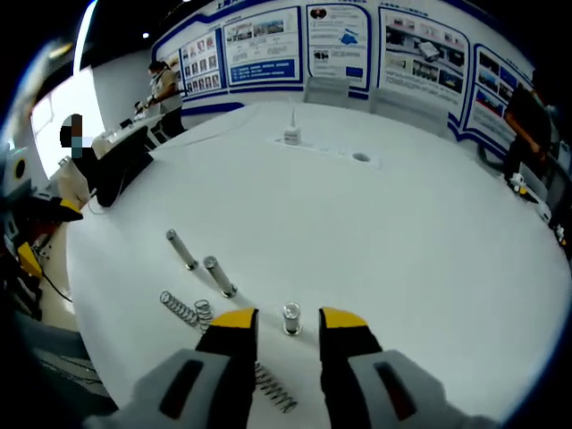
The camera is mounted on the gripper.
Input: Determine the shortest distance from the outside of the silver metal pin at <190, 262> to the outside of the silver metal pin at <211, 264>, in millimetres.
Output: 50
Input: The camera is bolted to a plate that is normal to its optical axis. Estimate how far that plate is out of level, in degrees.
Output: 47
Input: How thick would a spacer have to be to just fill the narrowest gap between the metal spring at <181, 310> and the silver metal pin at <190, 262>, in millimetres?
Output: 38
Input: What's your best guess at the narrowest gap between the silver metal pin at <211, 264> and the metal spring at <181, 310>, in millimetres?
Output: 36
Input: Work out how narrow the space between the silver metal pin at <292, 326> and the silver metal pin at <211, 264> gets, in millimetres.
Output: 58
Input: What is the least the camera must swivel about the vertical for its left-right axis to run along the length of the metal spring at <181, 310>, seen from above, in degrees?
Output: 23
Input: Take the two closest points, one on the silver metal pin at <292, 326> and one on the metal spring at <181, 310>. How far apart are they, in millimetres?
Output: 85
